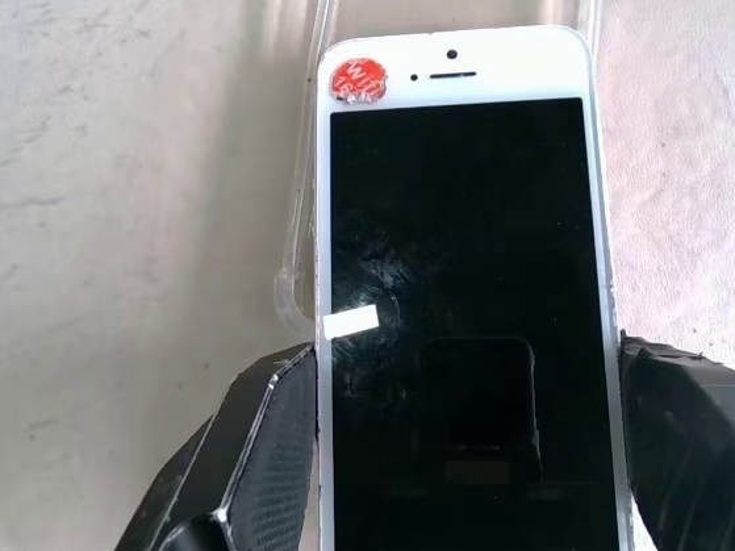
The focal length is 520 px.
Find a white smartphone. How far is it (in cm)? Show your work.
Pixel: (471, 454)
Endpoints: (318, 336), (614, 327)
Span in pixels = sqrt((614 - 318)^2 + (336 - 327)^2) = 296 px
Actual span: about 5.4 cm
Distance = focal length * actual span / span in pixels = 520 * 5.4 / 296 = 9.5 cm
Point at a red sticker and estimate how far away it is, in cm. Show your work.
Pixel: (358, 82)
Endpoints: (331, 80), (385, 80)
Span in pixels = 385 - 331 = 54 px
Actual span: about 1.1 cm
Distance = focal length * actual span / span in pixels = 520 * 1.1 / 54 = 10.6 cm
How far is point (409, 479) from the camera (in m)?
0.091
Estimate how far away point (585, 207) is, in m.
0.098
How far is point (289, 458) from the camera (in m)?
0.080
